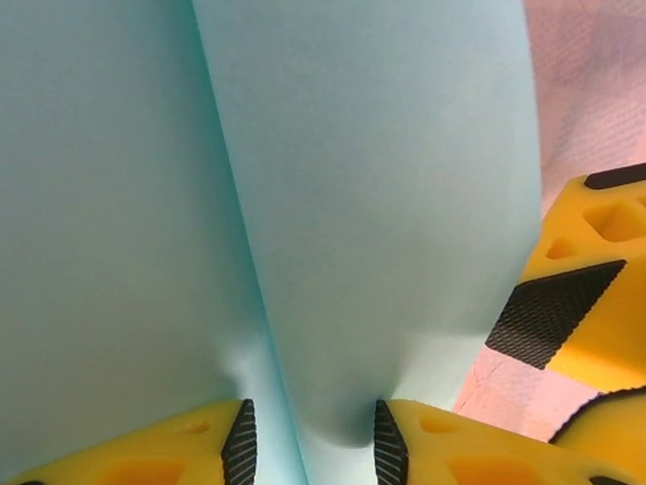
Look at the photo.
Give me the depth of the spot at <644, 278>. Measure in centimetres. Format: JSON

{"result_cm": 9.6}

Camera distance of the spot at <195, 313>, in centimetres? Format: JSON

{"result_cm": 7.6}

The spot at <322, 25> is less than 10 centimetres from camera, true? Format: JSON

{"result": true}

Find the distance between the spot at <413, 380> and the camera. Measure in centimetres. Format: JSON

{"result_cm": 10.1}

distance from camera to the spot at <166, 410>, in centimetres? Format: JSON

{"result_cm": 8.0}

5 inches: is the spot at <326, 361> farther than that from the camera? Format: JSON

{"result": false}

